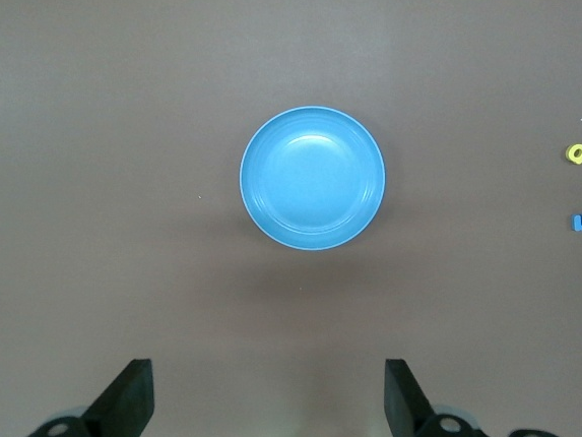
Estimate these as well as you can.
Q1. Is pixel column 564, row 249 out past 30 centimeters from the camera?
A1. yes

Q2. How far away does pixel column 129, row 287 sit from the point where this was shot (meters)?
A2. 0.609 meters

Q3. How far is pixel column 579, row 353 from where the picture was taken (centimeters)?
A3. 60.6 centimeters

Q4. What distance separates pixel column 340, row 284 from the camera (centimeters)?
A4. 59.6 centimeters

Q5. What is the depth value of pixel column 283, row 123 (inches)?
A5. 21.2 inches

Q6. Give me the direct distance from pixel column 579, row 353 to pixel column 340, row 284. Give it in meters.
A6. 0.392 meters

